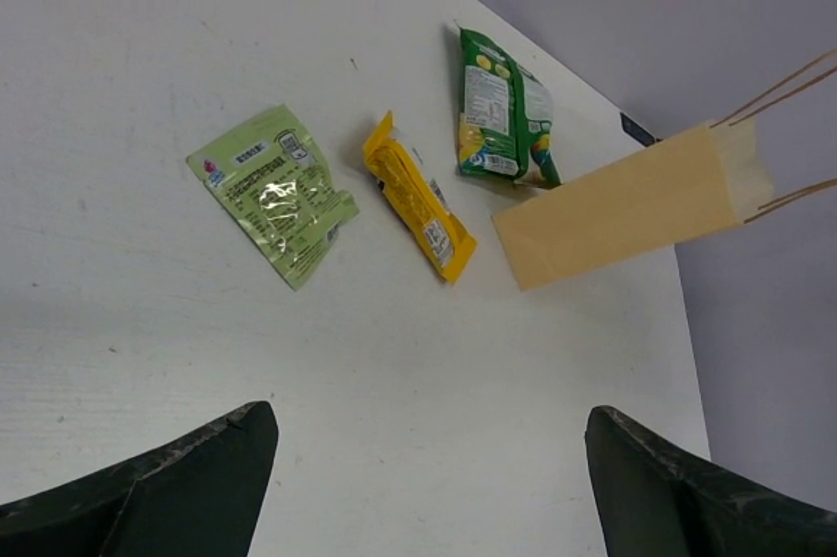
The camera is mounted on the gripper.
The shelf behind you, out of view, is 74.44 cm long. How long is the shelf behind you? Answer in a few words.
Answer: 74.44 cm
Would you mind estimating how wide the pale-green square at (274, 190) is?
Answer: 4.0 in
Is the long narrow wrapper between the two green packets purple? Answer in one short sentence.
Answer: No, the long narrow wrapper is yellow-orange.
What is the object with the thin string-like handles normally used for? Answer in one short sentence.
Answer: It is a bag, normally used for carrying things.
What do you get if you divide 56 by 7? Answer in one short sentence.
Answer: Dividing 56 by 7 gives 8.
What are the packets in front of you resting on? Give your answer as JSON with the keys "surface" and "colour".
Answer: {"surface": "flat tabletop", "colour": "white"}
